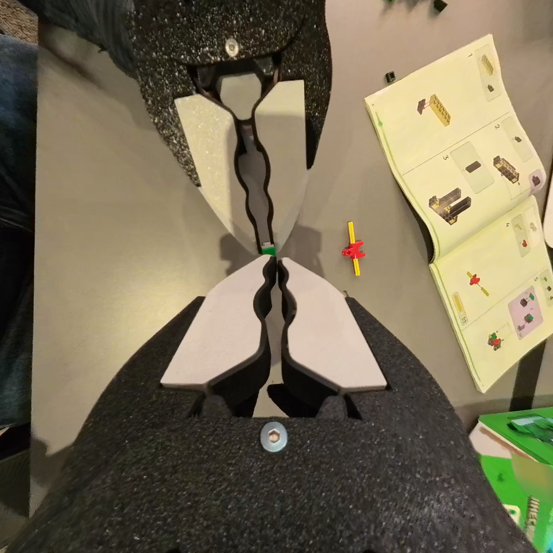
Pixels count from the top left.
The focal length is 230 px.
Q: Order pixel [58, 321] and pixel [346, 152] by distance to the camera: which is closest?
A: Pixel [58, 321]
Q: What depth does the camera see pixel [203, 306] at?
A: Roughly 90 mm
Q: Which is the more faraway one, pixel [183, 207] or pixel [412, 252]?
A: Pixel [412, 252]
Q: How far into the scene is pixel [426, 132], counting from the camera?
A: Roughly 250 mm
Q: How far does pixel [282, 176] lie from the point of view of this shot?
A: Roughly 132 mm
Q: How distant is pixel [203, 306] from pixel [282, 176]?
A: Roughly 86 mm
